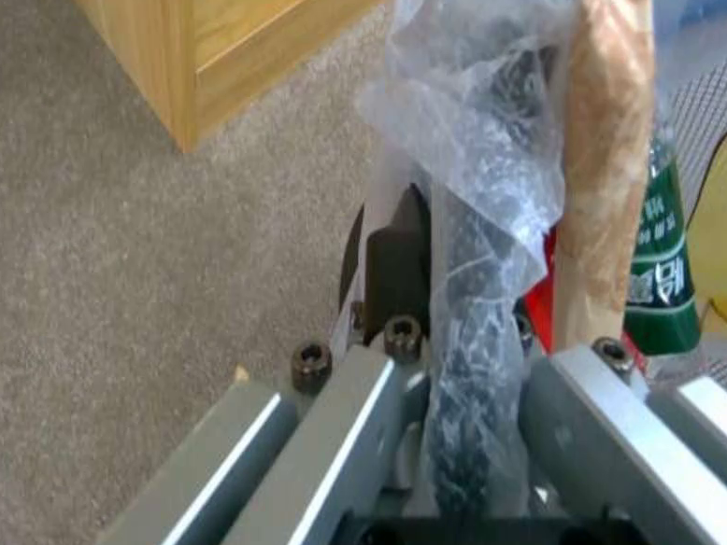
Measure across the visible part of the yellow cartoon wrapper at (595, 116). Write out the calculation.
Actual span ≈ 1.8 cm
Endpoints: (565, 117), (652, 116)
Apparent span = √((652 - 565)² + (117 - 116)²) = 87 px
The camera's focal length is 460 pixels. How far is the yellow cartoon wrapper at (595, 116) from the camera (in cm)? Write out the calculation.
Depth = focal length × actual span / apparent span = 460 × 1.8 / 87 = 9.5 cm
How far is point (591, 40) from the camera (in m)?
0.10
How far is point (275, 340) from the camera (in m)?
0.44
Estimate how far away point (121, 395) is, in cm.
38.3
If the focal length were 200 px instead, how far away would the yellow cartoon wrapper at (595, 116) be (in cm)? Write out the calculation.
Depth = focal length × actual span / apparent span = 200 × 1.8 / 87 = 4.1 cm
